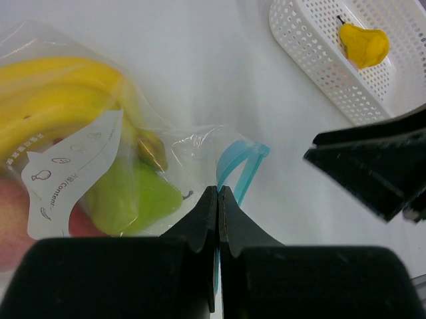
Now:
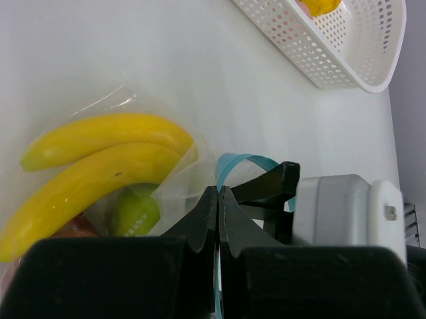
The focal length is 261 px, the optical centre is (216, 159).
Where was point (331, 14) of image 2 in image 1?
[375, 67]
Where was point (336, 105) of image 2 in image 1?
hidden
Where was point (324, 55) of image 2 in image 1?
[368, 103]
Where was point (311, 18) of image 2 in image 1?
[357, 69]
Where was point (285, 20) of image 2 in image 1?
[333, 71]
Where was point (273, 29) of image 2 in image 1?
[322, 78]
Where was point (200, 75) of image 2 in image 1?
[255, 113]
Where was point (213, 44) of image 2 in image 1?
[268, 88]
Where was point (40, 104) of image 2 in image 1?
hidden
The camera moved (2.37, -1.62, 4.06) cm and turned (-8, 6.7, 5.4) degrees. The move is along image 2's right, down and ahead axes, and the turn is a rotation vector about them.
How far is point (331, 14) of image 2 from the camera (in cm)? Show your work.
Match in image 1: (375, 67)
Lens distortion: small
With the camera's turn undone = (375, 67) rotated by (8, -6.7, -5.4) degrees = (333, 17)
Disparity in y = 17 - 14 = 3 px, too small to triangulate
Depth by eye ≈ 46.7 cm
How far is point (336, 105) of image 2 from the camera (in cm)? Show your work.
Match in image 1: hidden, so can't triangulate
Depth by eye ≈ 47.0 cm
